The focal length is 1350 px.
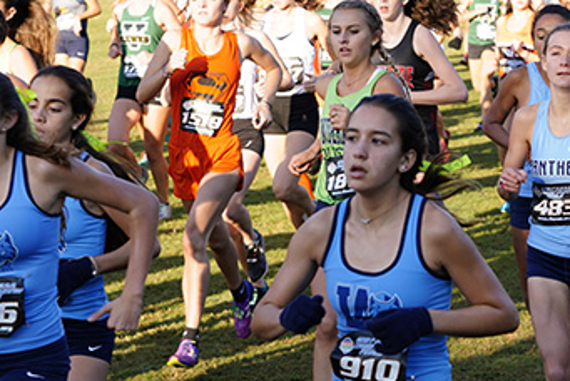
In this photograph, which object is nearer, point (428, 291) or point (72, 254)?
point (428, 291)

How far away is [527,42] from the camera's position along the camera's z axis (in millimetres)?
13691

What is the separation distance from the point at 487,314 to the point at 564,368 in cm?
180

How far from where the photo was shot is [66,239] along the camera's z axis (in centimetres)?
555

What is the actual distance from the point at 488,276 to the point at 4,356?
1625mm

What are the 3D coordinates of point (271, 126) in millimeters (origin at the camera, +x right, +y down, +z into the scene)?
(-94, -453, 9507)

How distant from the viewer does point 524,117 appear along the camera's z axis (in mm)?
6482

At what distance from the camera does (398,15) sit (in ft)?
25.6

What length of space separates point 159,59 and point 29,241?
153 inches

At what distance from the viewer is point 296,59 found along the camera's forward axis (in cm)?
978

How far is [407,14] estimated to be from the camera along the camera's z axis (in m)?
7.88

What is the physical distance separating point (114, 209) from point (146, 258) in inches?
9.2

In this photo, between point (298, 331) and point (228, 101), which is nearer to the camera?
point (298, 331)

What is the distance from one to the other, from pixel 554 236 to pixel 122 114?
5.02 m

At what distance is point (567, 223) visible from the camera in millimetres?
6139

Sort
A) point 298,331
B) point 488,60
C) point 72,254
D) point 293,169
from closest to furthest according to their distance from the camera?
point 298,331 → point 72,254 → point 293,169 → point 488,60

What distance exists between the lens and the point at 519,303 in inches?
369

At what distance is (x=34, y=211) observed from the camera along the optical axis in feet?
14.8

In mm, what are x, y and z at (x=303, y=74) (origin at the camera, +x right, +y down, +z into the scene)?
(131, -829, 9642)

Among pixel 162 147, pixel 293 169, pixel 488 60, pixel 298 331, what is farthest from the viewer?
pixel 488 60

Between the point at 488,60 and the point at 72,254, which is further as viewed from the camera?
the point at 488,60

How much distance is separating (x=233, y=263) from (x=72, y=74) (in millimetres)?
3150

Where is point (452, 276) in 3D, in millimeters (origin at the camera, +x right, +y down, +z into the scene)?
(525, 271, 4235)
